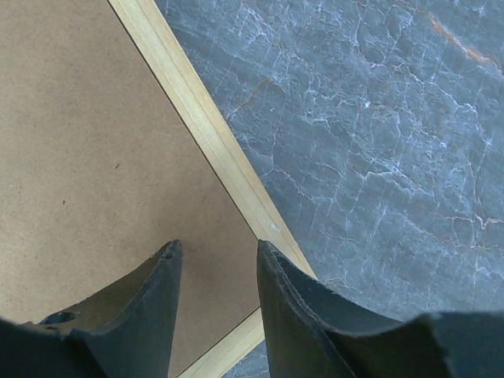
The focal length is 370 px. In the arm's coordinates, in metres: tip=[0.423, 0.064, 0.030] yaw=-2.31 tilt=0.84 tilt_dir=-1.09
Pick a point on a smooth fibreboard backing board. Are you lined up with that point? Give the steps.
Smooth fibreboard backing board: at (37, 174)
Where the gripper would land if lowered straight down: (207, 242)
Gap right in the picture ≈ -0.066 m
Gap up in the picture ≈ 0.029 m
Picture right, in the arm's axes = (cos(yaw), sin(yaw)) = (cos(-2.31), sin(-2.31)) = (-0.674, -0.739)
Picture up, in the arm's axes = (-sin(yaw), cos(yaw)) = (0.739, -0.674)
Move = gap right × picture right + gap up × picture up = -0.066 × (-0.674, -0.739) + 0.029 × (0.739, -0.674) = (0.066, 0.029) m
Target = tip + move = (0.423, 0.064) + (0.066, 0.029) = (0.489, 0.093) m
Length of the move = √(0.066² + 0.029²) = 0.072 m
Lined up (within 0.02 m)? 0.072 ≥ 0.02, so no
